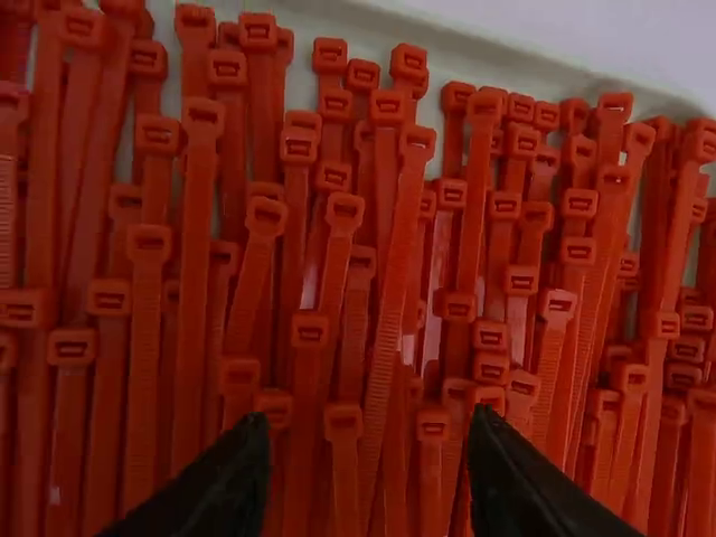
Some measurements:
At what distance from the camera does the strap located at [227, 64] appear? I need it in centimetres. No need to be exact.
10

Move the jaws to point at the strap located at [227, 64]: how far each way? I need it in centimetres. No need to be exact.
3 to the left and 7 up

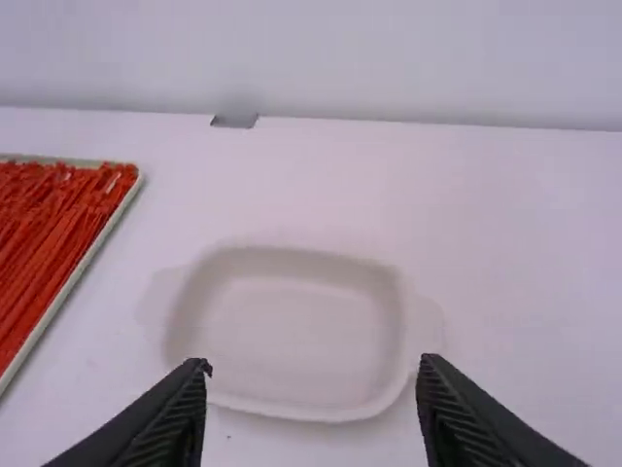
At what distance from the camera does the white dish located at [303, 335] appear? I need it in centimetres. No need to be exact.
32

